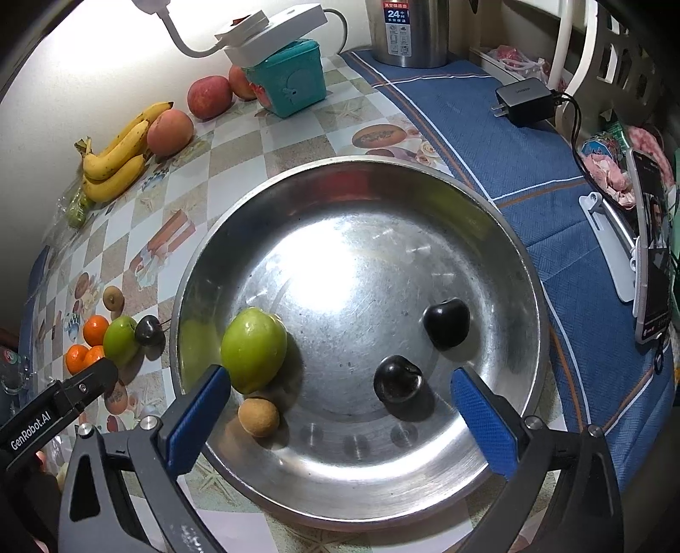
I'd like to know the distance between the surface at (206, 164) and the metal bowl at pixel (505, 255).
~31.2 centimeters
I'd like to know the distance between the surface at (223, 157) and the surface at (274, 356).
~24.1 centimeters
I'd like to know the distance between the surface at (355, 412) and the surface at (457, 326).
~7.9 centimeters
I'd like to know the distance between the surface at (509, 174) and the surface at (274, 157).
~22.9 centimeters
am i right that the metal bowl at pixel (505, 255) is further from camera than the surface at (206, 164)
No
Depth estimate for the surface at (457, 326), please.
~13.4 centimeters
